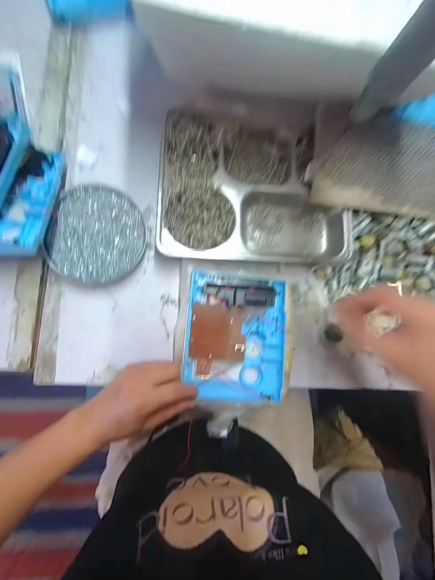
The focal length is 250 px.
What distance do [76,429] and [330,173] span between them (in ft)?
1.528

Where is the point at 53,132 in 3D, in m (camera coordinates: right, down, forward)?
(-0.238, -0.228, 0.357)

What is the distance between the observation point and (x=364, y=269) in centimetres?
37.3

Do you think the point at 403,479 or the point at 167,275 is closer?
the point at 167,275

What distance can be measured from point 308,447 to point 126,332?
0.386 metres

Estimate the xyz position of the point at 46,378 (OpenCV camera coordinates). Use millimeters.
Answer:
(-230, 119, 332)

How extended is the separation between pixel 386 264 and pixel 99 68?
537 millimetres

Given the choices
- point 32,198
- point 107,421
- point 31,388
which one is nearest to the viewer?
point 107,421

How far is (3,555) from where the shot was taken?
71.4cm

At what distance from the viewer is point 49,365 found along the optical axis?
1.097 feet

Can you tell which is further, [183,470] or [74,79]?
[74,79]

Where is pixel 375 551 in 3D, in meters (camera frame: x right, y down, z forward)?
(0.281, 0.467, 0.439)

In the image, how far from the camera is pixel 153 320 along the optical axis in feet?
1.183

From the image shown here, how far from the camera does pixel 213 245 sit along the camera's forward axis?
1.124ft

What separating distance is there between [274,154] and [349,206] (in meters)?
0.138

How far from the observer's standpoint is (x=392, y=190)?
0.368 metres

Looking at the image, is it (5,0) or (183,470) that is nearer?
(183,470)

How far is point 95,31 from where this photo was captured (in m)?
0.377

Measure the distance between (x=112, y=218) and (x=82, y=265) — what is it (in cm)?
7.7

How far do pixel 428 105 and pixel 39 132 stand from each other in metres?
0.592

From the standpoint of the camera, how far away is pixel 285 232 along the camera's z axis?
0.392m

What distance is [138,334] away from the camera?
35.7 centimetres

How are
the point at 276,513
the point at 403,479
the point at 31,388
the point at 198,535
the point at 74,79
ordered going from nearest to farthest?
the point at 198,535, the point at 276,513, the point at 74,79, the point at 403,479, the point at 31,388
